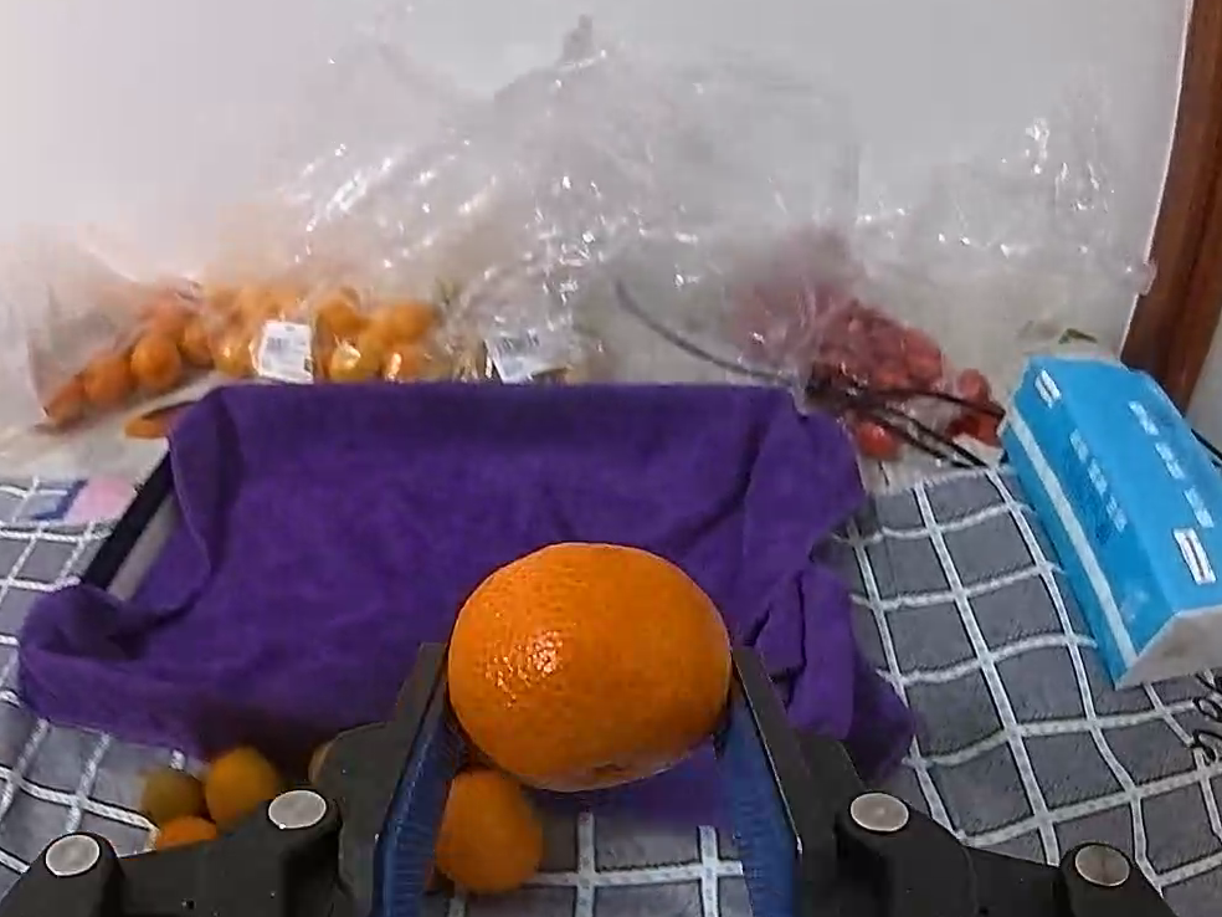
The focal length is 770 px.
In terms of actual physical length, which is longer, the orange at pixel (x=590, y=660) or the blue tissue pack?
=> the blue tissue pack
Taking the orange at pixel (x=590, y=660) as the reference, is the purple towel at pixel (x=342, y=520) closer or farther from the camera's point of view?
=> farther
Which way must the purple towel at pixel (x=342, y=520) move to reach the orange at pixel (x=590, y=660), left or right?
=> right
The blue tissue pack doesn't move. Which way, right or left, does the purple towel at pixel (x=342, y=520) need to travel in the image to reach it?
=> right
Which way, closer to the camera or farther from it, must the orange at pixel (x=590, y=660) be carried to arrive at the blue tissue pack?
=> farther
